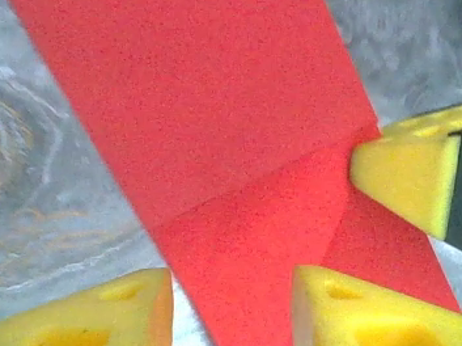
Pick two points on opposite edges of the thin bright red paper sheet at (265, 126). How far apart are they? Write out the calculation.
True size ~ 9.6 cm
Edges: (126, 193), (359, 82)
Size in the image = sqrt((359 - 126)**2 + (193 - 82)**2) = 258 px
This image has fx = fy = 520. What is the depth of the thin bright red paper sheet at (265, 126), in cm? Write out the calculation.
Distance = focal length * true size / size in the image = 520 * 9.6 / 258 = 19.3 cm
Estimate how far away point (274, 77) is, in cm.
18.8
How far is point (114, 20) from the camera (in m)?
0.181
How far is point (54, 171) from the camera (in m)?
0.182
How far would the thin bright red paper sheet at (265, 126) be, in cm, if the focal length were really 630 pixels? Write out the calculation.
Distance = focal length * true size / size in the image = 630 * 9.6 / 258 = 23.4 cm
